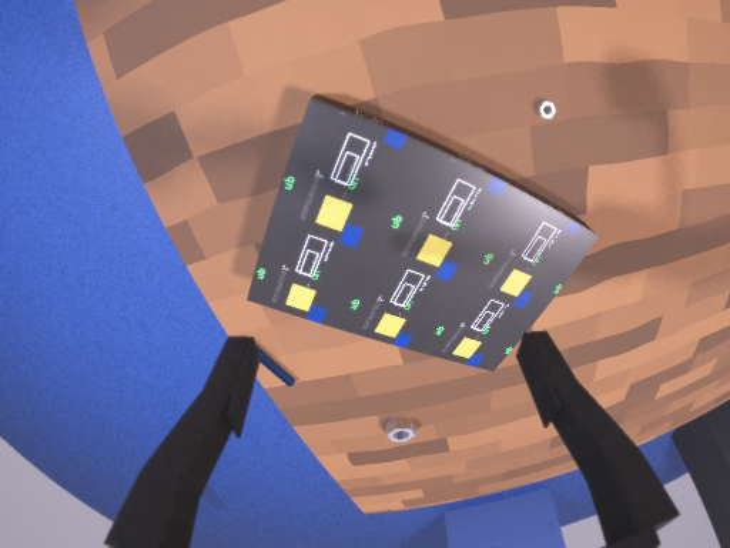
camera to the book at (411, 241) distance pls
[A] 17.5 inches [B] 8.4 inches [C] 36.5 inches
B
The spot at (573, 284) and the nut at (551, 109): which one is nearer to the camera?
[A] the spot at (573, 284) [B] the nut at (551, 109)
B
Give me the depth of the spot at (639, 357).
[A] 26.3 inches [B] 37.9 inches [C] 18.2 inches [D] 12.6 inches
D
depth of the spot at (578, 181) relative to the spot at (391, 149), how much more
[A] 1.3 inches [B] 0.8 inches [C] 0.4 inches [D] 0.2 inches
A
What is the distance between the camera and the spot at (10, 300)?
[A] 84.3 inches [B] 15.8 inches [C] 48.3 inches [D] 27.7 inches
C
